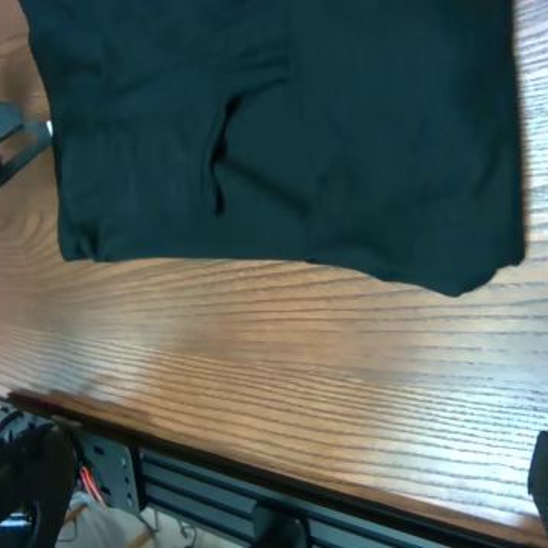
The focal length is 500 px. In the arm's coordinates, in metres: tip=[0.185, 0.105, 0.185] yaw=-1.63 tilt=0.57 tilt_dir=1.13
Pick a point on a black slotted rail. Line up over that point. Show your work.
Black slotted rail: pixel (259, 483)
Where the gripper would land: (492, 269)
Error right in the picture ≈ -0.146 m
Error up in the picture ≈ -0.178 m
Picture right, in the arm's axes = (cos(yaw), sin(yaw)) = (cos(-1.63), sin(-1.63)) = (-0.059, -0.998)
Picture up, in the arm's axes = (-sin(yaw), cos(yaw)) = (0.998, -0.059)
Move = error right * picture right + error up * picture up = -0.146 * (-0.059, -0.998) + (-0.178) * (0.998, -0.059) = (-0.169, 0.156) m
Target = tip + move = (0.185, 0.105) + (-0.169, 0.156) = (0.016, 0.261) m
Length of the move = sqrt((-0.169)^2 + 0.156^2) = 0.230 m
Already lined up (within 0.02 m)? 0.230 >= 0.02, so no
